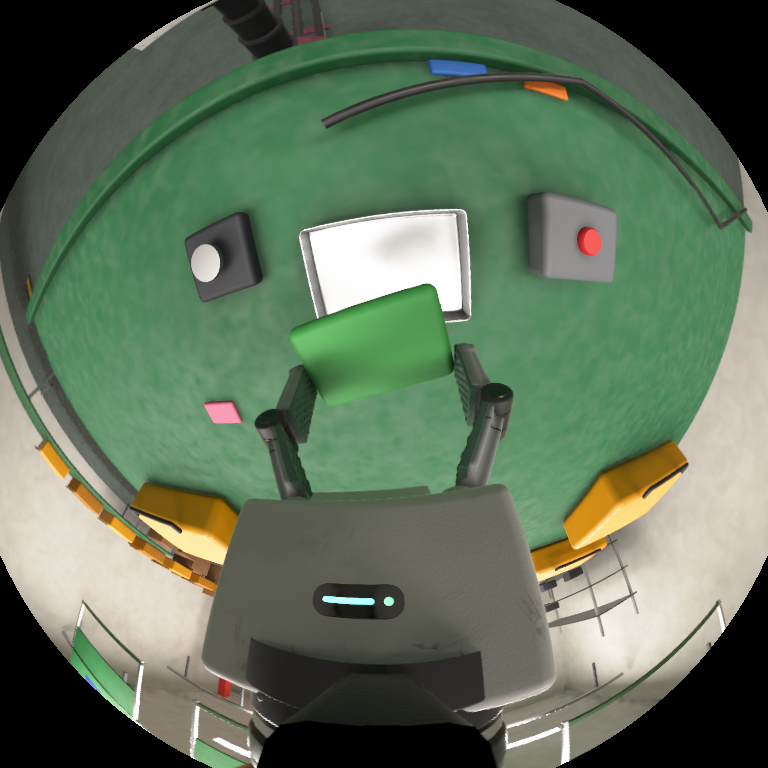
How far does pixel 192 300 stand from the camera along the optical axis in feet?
1.16

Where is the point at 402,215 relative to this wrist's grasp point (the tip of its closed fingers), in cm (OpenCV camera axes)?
(2.7, -22.5, 13.5)

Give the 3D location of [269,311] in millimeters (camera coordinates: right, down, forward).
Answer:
(-188, -119, 375)

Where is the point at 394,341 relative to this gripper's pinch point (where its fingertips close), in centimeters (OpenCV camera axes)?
(0.7, -1.8, -1.8)

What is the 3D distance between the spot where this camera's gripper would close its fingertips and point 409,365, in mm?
20

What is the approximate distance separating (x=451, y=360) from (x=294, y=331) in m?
0.10

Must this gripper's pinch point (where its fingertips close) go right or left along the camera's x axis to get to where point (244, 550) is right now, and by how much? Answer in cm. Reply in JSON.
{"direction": "left", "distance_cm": 3.4}

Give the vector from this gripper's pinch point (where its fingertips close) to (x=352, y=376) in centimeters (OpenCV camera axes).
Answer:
(-1.8, 0.1, -0.5)

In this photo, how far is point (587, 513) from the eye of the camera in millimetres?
700

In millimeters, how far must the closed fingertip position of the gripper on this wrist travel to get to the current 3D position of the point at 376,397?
314

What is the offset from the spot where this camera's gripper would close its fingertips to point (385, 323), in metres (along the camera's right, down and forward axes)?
(0.002, -0.027, -0.024)

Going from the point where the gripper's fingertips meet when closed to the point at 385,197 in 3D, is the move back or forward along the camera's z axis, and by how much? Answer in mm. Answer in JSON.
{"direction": "forward", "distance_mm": 125}

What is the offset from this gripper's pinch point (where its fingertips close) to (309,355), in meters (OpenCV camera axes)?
(-0.043, -0.011, -0.013)

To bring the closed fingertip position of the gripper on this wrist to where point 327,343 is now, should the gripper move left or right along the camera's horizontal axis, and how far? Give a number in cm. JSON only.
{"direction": "left", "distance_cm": 3.1}

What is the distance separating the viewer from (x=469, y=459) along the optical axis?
81mm

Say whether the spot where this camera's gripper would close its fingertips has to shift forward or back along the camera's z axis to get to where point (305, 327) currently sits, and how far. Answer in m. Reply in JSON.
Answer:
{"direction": "back", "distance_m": 0.021}

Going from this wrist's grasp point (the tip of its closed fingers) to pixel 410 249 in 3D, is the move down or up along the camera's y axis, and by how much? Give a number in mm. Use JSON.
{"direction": "up", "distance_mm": 185}

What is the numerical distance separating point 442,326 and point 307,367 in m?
0.08

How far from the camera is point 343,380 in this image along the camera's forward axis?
0.15 meters

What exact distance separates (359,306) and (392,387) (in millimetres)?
54
